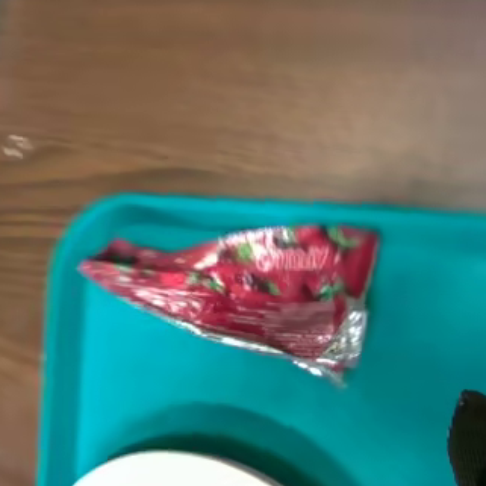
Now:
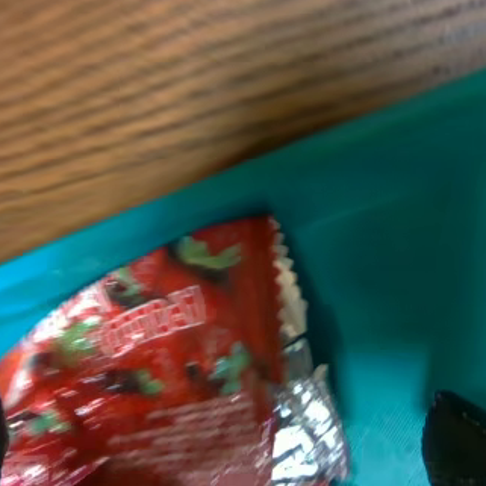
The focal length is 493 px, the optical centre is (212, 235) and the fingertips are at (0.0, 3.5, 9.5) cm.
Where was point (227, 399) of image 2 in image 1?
[321, 303]
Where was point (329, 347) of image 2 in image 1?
[371, 308]
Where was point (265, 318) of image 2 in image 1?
[357, 275]
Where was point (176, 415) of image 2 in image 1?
[282, 307]
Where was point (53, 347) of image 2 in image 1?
[233, 250]
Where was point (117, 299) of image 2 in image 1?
[277, 241]
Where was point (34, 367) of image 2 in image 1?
[220, 255]
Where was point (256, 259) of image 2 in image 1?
[366, 249]
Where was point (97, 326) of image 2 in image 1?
[260, 250]
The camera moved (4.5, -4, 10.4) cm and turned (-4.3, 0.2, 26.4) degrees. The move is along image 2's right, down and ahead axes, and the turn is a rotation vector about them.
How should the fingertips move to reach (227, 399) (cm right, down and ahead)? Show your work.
In image 1: (321, 303)
Lens distortion: small
Without the rotation = (321, 303) rotated by (4.3, -0.2, -26.4) degrees = (329, 212)
Parallax in y = 212 − 399 = -187 px
Pixels from centre = 212 − 235 = -23 px
Depth = (focal length × move down − pixels from centre × move ahead) ÷ parallax = (493 × (-4) − (-23) × 10.4) ÷ (-187) = (-1972 − (-239.2)) ÷ (-187) = -1732.8 ÷ (-187) = 9.3 cm
Right of the camera = (x − centre x) × depth ÷ focal length = (227 − 212) × 9.3 ÷ 493 = 0.3 cm
Down from the camera = (y − centre y) × depth ÷ focal length = (399 − 235) × 9.3 ÷ 493 = 3.1 cm
Offset = (right, down, depth) − fingertips = (0.3, 3.1, 9.3) − (0.0, 3.5, 9.5) = (0.3, -0.4, -0.2) cm
Between the fingers? yes
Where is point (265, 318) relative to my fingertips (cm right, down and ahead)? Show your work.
In image 1: (357, 275)
Lens distortion: small
Without the rotation = (357, 275) rotated by (4.3, -0.2, -26.4) degrees = (350, 171)
Parallax in y = 171 − 318 = -147 px
Pixels from centre = 171 − 235 = -64 px
Depth = (focal length × move down − pixels from centre × move ahead) ÷ parallax = (493 × (-4) − (-64) × 10.4) ÷ (-147) = (-1972 − (-665.6)) ÷ (-147) = -1306.4 ÷ (-147) = 8.9 cm
Right of the camera = (x − centre x) × depth ÷ focal length = (265 − 212) × 8.9 ÷ 493 = 1.0 cm
Down from the camera = (y − centre y) × depth ÷ focal length = (318 − 235) × 8.9 ÷ 493 = 1.5 cm
Offset = (right, down, depth) − fingertips = (1.0, 1.5, 8.9) − (0.0, 3.5, 9.5) = (1.0, -2.0, -0.6) cm
Between the fingers? no
